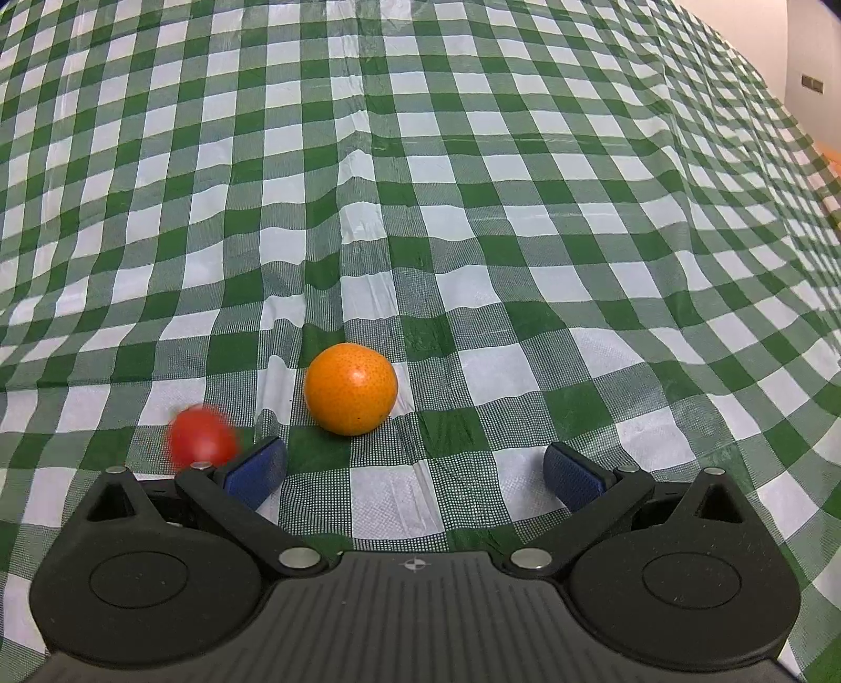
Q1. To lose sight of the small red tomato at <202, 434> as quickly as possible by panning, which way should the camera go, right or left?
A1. right

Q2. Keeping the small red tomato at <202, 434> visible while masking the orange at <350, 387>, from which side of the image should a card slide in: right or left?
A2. right

